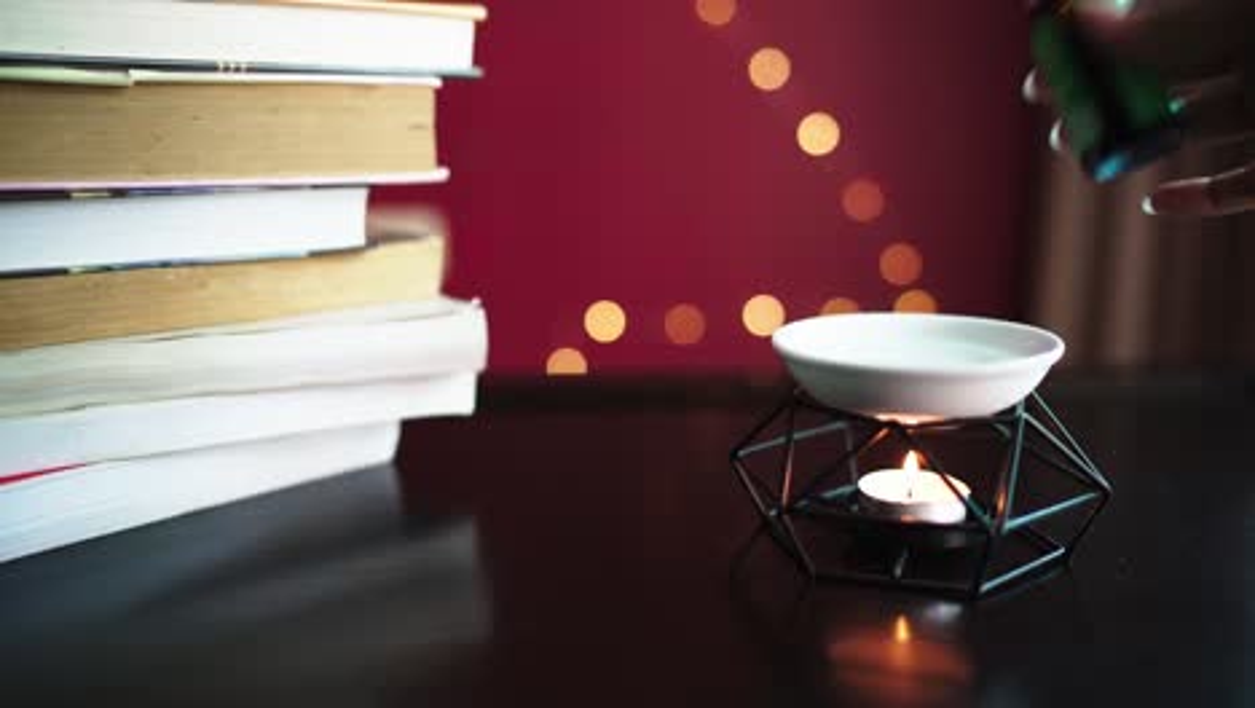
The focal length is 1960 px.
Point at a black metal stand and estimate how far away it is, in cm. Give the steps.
Position in the image: (918, 553)
Edges: (741, 484), (1103, 505)
Size in pixels = sqrt((1103 - 741)**2 + (505 - 484)**2) = 363 px
True size ~ 13.0 cm
Distance = focal length * true size / size in pixels = 1960 * 13.0 / 363 = 70.2 cm
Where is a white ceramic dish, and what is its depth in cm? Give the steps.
Position in the image: (915, 363)
Edges: (776, 349), (1057, 360)
Size in pixels = sqrt((1057 - 776)**2 + (360 - 349)**2) = 281 px
True size ~ 9.3 cm
Distance = focal length * true size / size in pixels = 1960 * 9.3 / 281 = 64.9 cm
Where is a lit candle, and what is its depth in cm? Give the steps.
Position in the image: (913, 494)
Edges: (859, 486), (966, 508)
Size in pixels = sqrt((966 - 859)**2 + (508 - 486)**2) = 109 px
True size ~ 3.8 cm
Distance = focal length * true size / size in pixels = 1960 * 3.8 / 109 = 68.3 cm
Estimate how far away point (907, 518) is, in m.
0.674
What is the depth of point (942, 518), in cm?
67.7
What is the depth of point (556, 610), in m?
0.651
